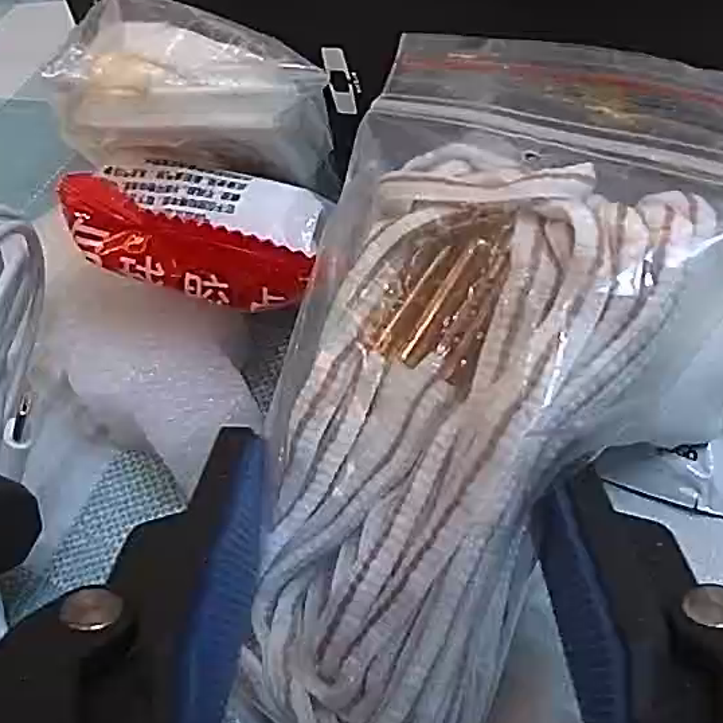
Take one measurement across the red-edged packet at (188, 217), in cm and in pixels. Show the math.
Actual size ≈ 2.3 cm
Edges: (173, 289), (199, 169)
Size in the image = √((199 - 173)² + (289 - 169)²) = 123 px
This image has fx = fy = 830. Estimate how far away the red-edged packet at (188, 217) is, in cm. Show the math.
Distance = focal length · actual size / size in the image = 830 · 2.3 / 123 = 15.5 cm
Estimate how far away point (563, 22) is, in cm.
15.2
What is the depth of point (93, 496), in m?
0.165
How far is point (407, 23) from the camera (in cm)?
16.2
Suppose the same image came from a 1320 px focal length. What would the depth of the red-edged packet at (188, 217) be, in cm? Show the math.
Distance = focal length · actual size / size in the image = 1320 · 2.3 / 123 = 24.7 cm
